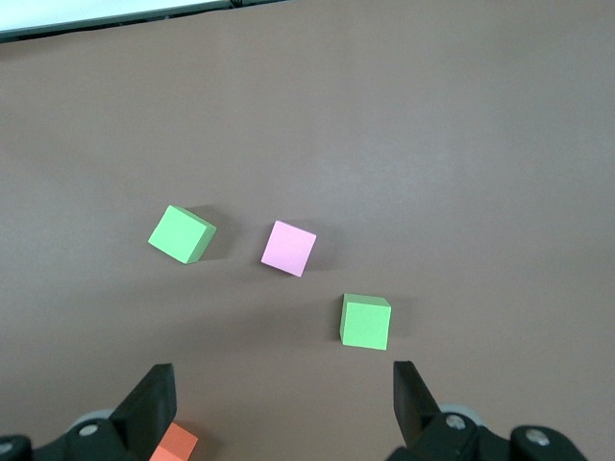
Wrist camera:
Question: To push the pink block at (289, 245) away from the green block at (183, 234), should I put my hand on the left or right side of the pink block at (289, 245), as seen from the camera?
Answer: left

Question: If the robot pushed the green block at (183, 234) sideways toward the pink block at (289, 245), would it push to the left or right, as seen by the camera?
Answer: right

